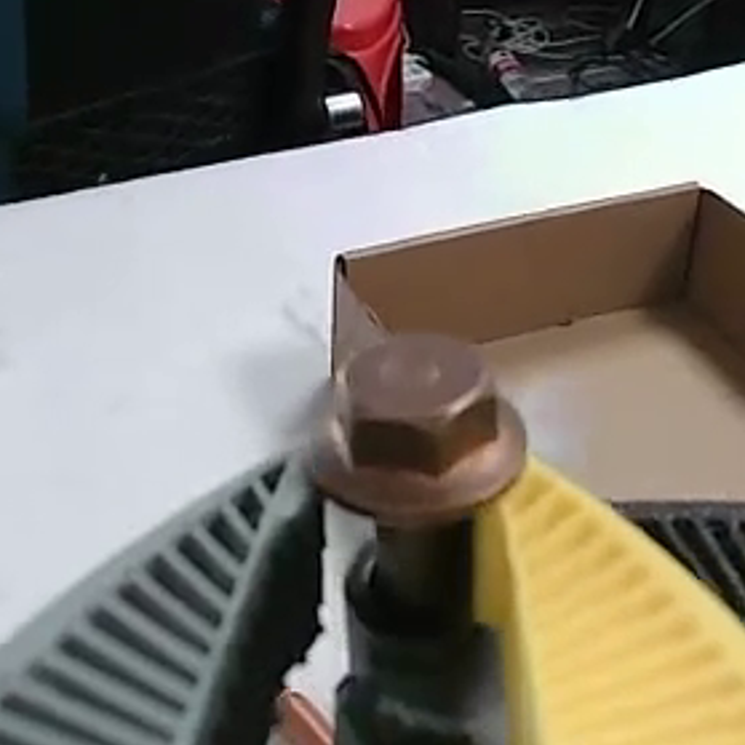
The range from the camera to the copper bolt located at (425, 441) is 4.2 inches.
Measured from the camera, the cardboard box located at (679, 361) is 16.6 inches away.
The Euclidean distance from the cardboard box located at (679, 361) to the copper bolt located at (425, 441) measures 13.0 inches.
